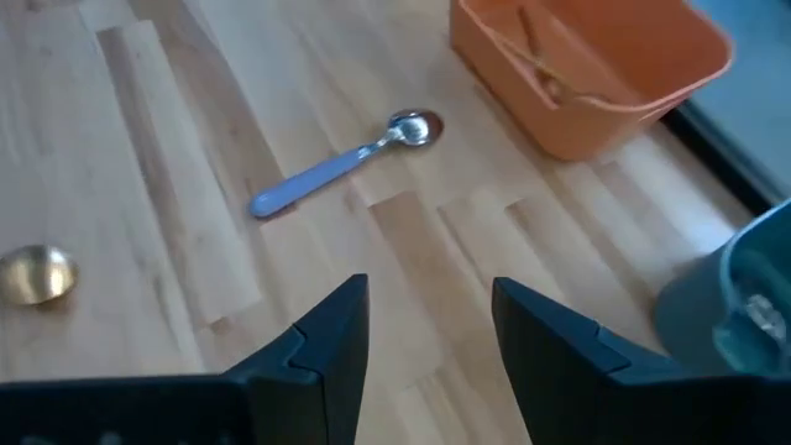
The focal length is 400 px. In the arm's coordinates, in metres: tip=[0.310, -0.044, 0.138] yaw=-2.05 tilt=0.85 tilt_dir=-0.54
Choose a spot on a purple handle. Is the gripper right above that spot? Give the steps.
Purple handle: pixel (312, 179)
Spot straight below the gripper: (404, 368)
Gap right in the image ≈ -0.066 m
Gap up in the image ≈ 0.126 m
Image right, in the arm's axes = (cos(yaw), sin(yaw)) = (cos(-2.05), sin(-2.05)) = (-0.461, -0.887)
Image up, in the arm's axes = (-sin(yaw), cos(yaw)) = (0.887, -0.461)
Move = gap right × image right + gap up × image up = -0.066 × (-0.461, -0.887) + 0.126 × (0.887, -0.461) = (0.142, 0.000) m
New position = tip + move = (0.310, -0.044) + (0.142, 0.000) = (0.452, -0.044) m
Distance to move = √(0.142² + 0.000²) = 0.142 m
Lined up (within 0.02 m)? 0.142 ≥ 0.02, so no
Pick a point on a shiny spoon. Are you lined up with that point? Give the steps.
Shiny spoon: pixel (415, 125)
Spot straight below the gripper: (404, 368)
Gap right in the image ≈ 0.008 m
Gap up in the image ≈ 0.181 m
Image right, in the arm's axes = (cos(yaw), sin(yaw)) = (cos(-2.05), sin(-2.05)) = (-0.461, -0.887)
Image up, in the arm's axes = (-sin(yaw), cos(yaw)) = (0.887, -0.461)
Move = gap right × image right + gap up × image up = 0.008 × (-0.461, -0.887) + 0.181 × (0.887, -0.461) = (0.157, -0.091) m
New position = tip + move = (0.310, -0.044) + (0.157, -0.091) = (0.467, -0.135) m
Distance to move = √(0.157² + (-0.091)²) = 0.181 m
Lined up (within 0.02 m)? 0.181 ≥ 0.02, so no
